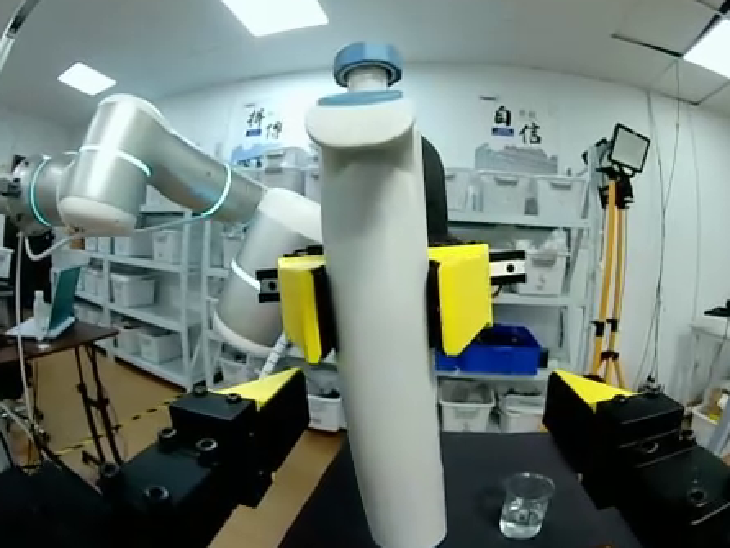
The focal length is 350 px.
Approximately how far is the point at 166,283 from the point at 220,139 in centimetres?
138.7

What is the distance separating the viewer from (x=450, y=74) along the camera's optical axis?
2217 mm

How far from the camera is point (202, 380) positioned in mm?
2395

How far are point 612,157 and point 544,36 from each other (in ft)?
3.575

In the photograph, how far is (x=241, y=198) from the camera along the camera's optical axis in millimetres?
604

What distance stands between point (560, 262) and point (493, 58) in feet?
5.341

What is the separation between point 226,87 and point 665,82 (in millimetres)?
3824

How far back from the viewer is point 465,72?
2.187m

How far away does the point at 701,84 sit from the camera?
4.517ft

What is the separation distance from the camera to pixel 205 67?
2.425m

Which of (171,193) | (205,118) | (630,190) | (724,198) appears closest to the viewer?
(171,193)

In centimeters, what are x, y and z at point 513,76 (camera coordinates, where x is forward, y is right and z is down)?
(209.4, 105.1, -148.5)

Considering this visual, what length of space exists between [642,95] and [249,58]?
324.0cm

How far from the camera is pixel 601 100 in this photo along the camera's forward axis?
6.301ft

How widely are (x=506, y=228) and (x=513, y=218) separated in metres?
0.387

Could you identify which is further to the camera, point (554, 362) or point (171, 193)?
point (554, 362)

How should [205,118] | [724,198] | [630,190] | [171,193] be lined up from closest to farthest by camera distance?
[171,193] → [630,190] → [724,198] → [205,118]

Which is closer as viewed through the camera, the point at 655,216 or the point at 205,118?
the point at 655,216

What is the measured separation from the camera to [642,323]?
1.895 meters

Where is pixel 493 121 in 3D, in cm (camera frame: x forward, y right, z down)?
(215.3, 88.0, -108.3)

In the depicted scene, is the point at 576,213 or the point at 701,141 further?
the point at 701,141

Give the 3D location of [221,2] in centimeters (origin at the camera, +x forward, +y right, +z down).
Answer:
(157.1, -103.4, -168.1)

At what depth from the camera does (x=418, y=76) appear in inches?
89.83
